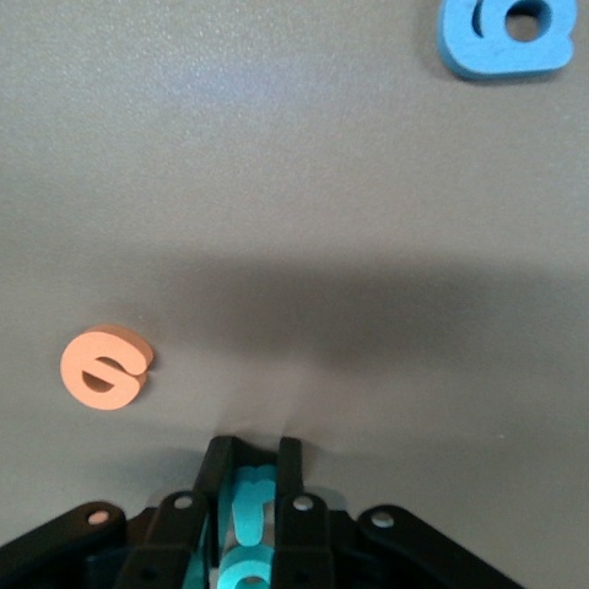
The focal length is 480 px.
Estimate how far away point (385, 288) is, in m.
0.143
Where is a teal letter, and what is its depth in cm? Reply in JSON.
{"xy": [253, 503], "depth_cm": 15.1}
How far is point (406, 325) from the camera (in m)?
0.146
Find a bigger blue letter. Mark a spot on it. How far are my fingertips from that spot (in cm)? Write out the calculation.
Where the fingertips would meet: pixel (257, 469), depth ≈ 16.4 cm
Bigger blue letter: pixel (506, 36), depth ≈ 11.9 cm
Ahead = object depth - fingertip depth = 11.9 - 16.4 = -4.5 cm
Right of the fingertips ≈ 6.6 cm
Down from the fingertips ≈ -12.5 cm
Total distance = √(ahead² + right² + down²) = √((-4.5)² + 6.6² + (-12.5)²) = 14.8 cm
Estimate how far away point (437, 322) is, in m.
0.145
